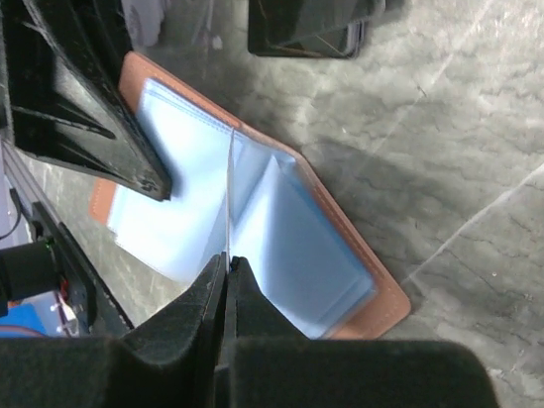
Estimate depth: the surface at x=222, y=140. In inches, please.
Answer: In camera coordinates, the surface at x=222, y=140 has a depth of 6.7 inches.
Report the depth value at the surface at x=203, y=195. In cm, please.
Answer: The camera is separated from the surface at x=203, y=195 by 18.1 centimetres.
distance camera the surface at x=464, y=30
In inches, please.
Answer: In this image, the depth of the surface at x=464, y=30 is roughly 4.9 inches.
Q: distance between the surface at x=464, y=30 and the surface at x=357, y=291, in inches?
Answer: From the surface at x=464, y=30 to the surface at x=357, y=291 it is 3.5 inches.
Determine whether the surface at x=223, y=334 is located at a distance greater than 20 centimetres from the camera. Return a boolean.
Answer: false
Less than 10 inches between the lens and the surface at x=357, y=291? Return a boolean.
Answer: true
